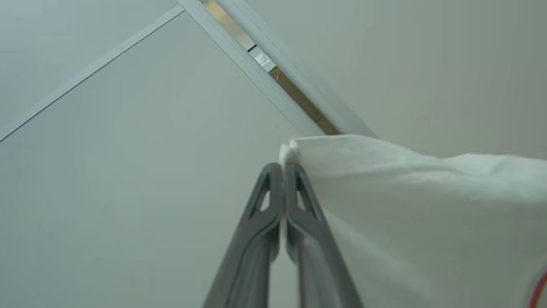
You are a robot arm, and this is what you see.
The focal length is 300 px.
Input: the depth at point (176, 7)? Measure in cm.
Output: Maybe 53.4 cm.
Input: How far is point (102, 254) from where the picture was taken? Measure in cm.
Output: The depth is 45.8 cm.
Input: what is distance of point (72, 61) to the camera
Measure in cm.
Output: Estimated at 52.0 cm.
